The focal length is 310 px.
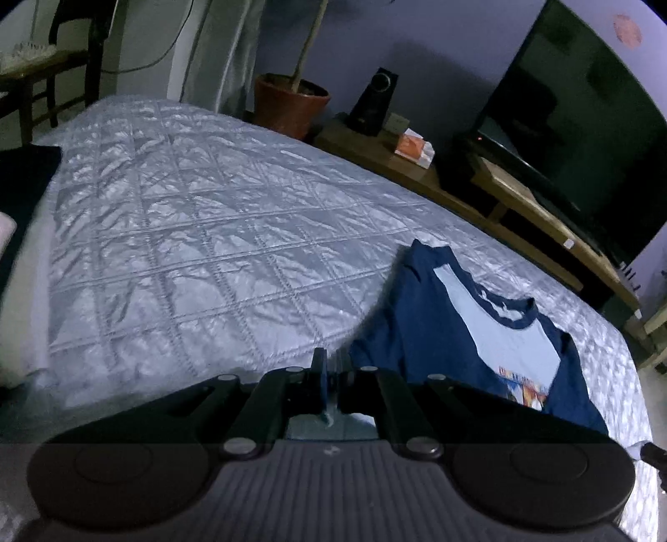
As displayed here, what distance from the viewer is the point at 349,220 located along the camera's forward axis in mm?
313

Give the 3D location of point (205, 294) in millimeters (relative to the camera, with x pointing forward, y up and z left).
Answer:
(192, -8, 81)

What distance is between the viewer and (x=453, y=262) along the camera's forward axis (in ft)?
1.010

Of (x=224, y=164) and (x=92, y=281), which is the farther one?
(x=224, y=164)

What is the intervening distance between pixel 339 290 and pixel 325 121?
940 mm

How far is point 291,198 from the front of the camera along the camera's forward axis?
11.90 inches

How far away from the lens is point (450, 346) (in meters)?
0.225

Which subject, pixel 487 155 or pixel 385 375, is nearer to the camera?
pixel 385 375

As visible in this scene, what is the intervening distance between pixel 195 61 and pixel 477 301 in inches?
38.30

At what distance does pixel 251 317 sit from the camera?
19.4cm

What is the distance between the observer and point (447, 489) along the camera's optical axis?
0.141 feet

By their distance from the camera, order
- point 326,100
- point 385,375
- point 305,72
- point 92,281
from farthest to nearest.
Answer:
point 305,72 → point 326,100 → point 92,281 → point 385,375

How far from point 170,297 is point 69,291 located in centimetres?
7.4

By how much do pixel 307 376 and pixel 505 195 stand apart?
2.797ft

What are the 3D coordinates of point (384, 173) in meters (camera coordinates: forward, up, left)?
(0.799, 0.298, -0.156)

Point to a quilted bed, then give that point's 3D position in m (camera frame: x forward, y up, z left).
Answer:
(187,217), at (0.232, 0.053, 0.116)

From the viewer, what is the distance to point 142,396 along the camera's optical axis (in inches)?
5.20

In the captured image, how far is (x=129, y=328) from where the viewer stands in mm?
154
